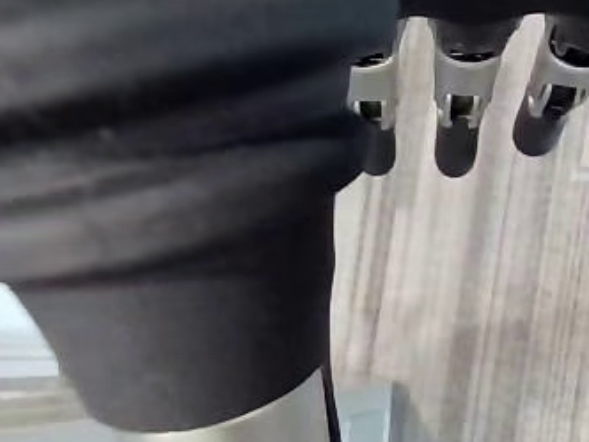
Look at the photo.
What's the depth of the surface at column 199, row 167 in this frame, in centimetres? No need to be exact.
5 centimetres or so.
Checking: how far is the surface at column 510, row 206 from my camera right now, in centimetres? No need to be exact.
Roughly 58 centimetres.
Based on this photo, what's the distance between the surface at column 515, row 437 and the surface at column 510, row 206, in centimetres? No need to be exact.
About 26 centimetres, straight-line.
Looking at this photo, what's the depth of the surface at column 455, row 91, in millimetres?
It's 165 millimetres away.
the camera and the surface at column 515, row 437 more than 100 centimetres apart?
Nope
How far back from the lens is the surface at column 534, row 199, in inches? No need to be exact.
22 inches from the camera.
